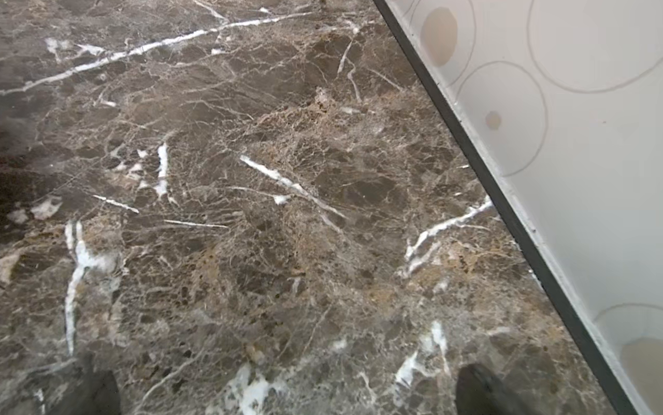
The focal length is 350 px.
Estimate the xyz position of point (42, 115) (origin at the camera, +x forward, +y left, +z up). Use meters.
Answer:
(0.215, 0.199, 0.059)

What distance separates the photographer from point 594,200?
0.294 meters

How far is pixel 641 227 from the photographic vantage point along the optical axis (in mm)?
273

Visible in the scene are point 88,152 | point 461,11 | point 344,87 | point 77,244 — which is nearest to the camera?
point 77,244

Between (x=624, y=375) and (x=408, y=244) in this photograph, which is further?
(x=624, y=375)

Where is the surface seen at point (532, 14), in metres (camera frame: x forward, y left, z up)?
(0.301, -0.163, 0.150)

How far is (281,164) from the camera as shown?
24.8cm

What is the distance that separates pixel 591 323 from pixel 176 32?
411 mm

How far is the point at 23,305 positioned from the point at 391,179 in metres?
0.240

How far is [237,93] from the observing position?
0.265 metres

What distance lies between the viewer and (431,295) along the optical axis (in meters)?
0.237

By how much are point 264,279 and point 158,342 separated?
0.066 metres

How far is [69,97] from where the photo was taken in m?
0.226

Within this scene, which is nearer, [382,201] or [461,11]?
[382,201]

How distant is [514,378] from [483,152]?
0.680 feet

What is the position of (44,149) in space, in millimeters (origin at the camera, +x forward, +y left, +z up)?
(206, 189, 35)

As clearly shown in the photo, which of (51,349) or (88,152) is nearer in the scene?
(51,349)

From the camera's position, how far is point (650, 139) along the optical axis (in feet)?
0.835

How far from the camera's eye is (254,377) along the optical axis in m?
0.189

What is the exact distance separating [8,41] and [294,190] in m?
0.244

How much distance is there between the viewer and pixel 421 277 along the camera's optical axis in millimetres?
240

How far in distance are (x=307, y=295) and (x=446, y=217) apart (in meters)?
0.119

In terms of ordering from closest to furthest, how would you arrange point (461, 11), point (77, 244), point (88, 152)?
point (77, 244) → point (88, 152) → point (461, 11)
